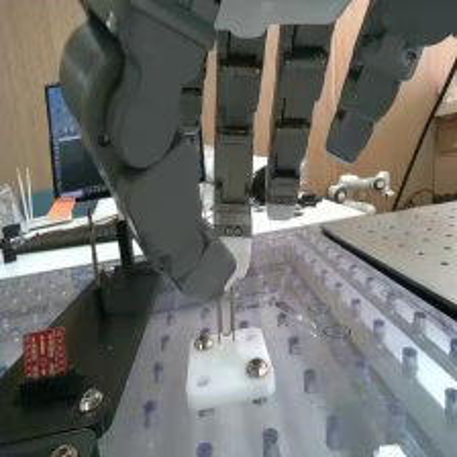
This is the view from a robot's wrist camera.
So to get the small white block at pixel (229, 384) to the black fixture, are we moving it closer to the camera or farther from the camera? Answer in JSON.

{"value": "farther"}

left or right: which way does the small white block at pixel (229, 384) go to reach the small red board at pixel (45, 353)? Answer in JSON.

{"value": "left"}

For the black fixture, the stationary target, which direction must the small white block at pixel (229, 384) be moved horizontally in the image? Answer in JSON.

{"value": "left"}

